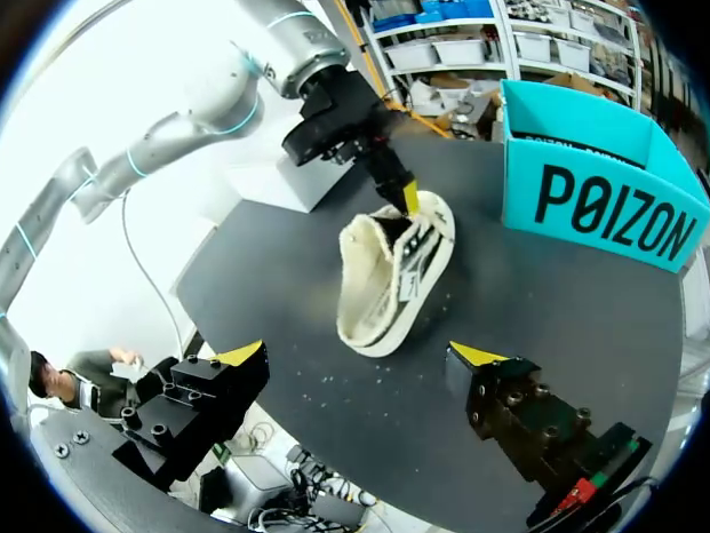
Question: Determine whether the surface at x=308, y=294 is positioned at a distance of less than 30 centimeters from the camera.
Answer: no

Question: How far apart are the surface at x=424, y=366 and the surface at x=333, y=376 in real space, point to point?
Answer: My estimate is 12.1 centimeters.

Question: Is the surface at x=540, y=333 or the surface at x=169, y=321 the nearer one?
Answer: Should be the surface at x=540, y=333.

Question: I want to know how far the surface at x=523, y=199 is from the camera.
Answer: It's 26.0 centimeters away.

Question: So how far away from us is the surface at x=424, y=366 in this picture?
Answer: 26.3 centimeters, roughly.

Question: Next, the distance between the surface at x=169, y=321 and the surface at x=308, y=294.
Answer: The distance is about 158.0 centimeters.

